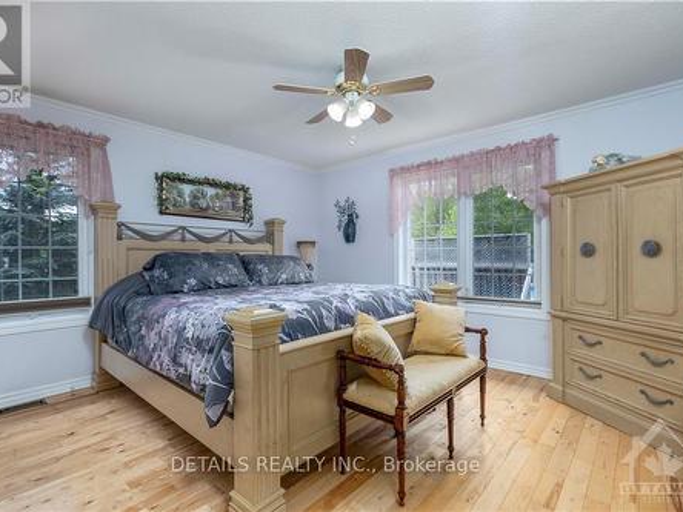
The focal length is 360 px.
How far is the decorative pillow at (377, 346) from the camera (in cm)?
185.4
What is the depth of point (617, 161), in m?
2.594
